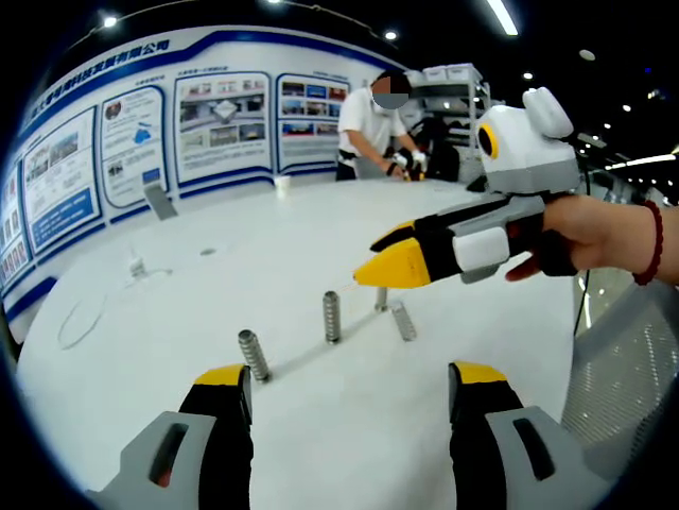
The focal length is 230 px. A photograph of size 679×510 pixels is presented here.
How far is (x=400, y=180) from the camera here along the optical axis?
1.422m

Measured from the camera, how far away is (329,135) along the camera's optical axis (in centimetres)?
233.6

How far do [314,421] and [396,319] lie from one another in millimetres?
144

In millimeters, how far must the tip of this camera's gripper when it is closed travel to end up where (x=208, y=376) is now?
76

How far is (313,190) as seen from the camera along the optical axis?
1024 millimetres

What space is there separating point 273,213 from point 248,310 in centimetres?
48.5

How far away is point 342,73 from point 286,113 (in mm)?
949

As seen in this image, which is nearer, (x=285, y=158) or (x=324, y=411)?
(x=324, y=411)

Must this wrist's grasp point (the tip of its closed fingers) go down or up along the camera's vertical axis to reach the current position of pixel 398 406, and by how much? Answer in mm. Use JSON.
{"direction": "down", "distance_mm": 60}

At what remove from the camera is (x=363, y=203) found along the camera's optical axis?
77.4 centimetres

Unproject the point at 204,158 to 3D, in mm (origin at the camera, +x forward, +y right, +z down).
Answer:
(1592, -1278, -920)

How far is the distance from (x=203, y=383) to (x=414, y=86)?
2.755 m

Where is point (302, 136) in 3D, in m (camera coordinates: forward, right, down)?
(2.145, -0.462, -1.341)

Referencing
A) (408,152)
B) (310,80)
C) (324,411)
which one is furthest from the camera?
(310,80)

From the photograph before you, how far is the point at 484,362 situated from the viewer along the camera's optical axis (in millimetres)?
179

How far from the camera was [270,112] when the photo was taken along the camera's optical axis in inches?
70.53

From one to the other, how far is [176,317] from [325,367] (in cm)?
21.9

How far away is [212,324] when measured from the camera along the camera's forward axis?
235 millimetres

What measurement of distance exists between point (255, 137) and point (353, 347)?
88.33 inches

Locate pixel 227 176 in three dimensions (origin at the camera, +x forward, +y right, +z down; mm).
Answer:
(1817, -1116, -792)

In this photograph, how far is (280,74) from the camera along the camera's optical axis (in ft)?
5.405

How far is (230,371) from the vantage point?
3.49 inches

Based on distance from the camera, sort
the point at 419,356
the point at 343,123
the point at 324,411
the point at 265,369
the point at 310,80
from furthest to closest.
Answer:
the point at 310,80, the point at 343,123, the point at 419,356, the point at 265,369, the point at 324,411

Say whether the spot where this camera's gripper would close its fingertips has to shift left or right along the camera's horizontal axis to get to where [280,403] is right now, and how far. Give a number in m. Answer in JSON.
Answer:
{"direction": "left", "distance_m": 0.058}

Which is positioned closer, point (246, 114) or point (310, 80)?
point (246, 114)

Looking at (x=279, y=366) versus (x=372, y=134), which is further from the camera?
(x=372, y=134)

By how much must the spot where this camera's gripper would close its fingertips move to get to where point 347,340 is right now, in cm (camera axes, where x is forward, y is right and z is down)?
(10.7, -0.2, 2.4)
